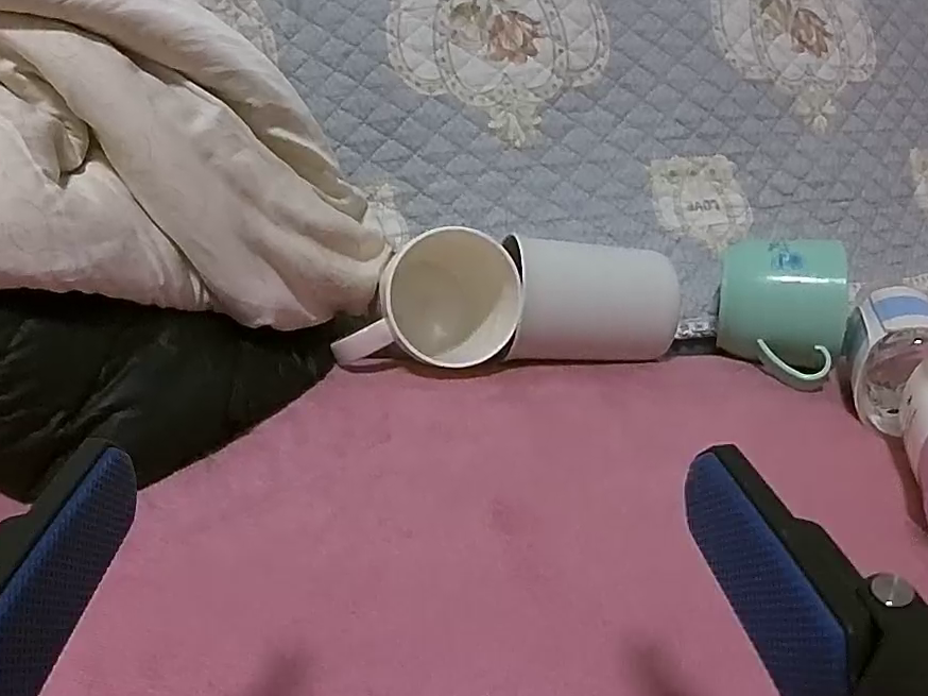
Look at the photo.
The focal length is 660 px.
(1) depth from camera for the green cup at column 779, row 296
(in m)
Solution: Approx. 0.371 meters.
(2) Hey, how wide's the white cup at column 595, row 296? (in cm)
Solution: Approx. 7.3 centimeters.
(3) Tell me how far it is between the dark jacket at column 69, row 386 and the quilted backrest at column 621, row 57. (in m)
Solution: Approx. 0.485 meters.
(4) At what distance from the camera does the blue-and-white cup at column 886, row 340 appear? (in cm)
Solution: Approx. 31.0 centimeters.
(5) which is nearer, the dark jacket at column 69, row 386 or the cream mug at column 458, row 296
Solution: The dark jacket.
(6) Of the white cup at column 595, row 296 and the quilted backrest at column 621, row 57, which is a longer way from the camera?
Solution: The quilted backrest.
